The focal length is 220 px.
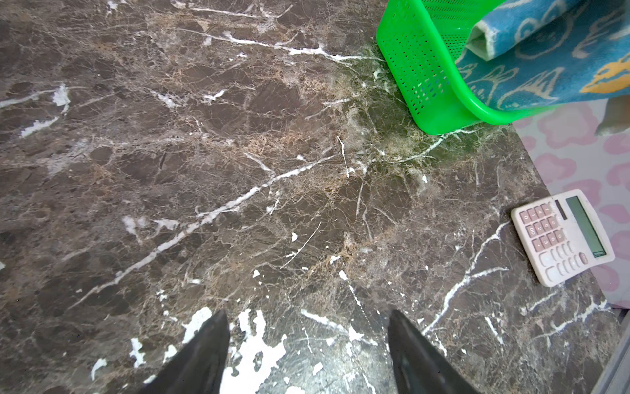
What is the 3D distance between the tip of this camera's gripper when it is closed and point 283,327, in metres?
0.138

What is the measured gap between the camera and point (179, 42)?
0.257m

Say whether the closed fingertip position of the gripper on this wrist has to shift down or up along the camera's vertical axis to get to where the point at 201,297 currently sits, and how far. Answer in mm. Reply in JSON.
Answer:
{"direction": "down", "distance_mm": 34}

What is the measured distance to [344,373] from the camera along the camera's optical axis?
220 mm

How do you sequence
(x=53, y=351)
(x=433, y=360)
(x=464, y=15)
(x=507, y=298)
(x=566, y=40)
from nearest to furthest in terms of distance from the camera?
(x=433, y=360), (x=53, y=351), (x=566, y=40), (x=507, y=298), (x=464, y=15)

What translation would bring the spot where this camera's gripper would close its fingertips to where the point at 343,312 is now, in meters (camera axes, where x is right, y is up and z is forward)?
(0.040, -0.065, 0.141)

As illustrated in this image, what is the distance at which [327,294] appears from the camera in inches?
9.25

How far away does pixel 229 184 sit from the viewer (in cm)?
23.2

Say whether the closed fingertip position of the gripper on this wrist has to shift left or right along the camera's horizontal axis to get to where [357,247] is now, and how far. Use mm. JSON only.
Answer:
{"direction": "right", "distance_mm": 61}

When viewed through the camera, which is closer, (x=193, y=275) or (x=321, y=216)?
(x=193, y=275)

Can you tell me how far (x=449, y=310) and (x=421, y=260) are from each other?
66 mm

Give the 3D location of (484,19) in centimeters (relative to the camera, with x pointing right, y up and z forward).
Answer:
(19.5, 18.0, 24.0)

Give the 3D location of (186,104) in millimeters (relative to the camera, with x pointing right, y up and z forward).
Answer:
(-131, 94, 240)

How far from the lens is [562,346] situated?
32.7 centimetres

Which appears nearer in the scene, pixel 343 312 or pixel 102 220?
pixel 102 220

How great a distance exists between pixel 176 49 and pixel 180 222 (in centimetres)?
18.9

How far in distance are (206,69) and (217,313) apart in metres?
0.263

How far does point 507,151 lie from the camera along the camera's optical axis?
1.362 ft

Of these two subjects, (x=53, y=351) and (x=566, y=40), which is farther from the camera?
(x=566, y=40)

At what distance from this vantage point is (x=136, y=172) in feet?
0.681

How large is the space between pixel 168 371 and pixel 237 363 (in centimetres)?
15.9

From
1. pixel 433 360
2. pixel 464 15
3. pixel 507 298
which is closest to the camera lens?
pixel 433 360

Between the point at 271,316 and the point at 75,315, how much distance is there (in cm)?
15.2

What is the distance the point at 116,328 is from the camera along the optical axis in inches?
6.86

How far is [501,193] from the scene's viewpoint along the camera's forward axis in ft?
1.234

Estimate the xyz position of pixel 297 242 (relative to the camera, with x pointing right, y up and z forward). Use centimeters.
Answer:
(-1.0, -4.7, 23.9)

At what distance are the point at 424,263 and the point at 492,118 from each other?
18.0cm
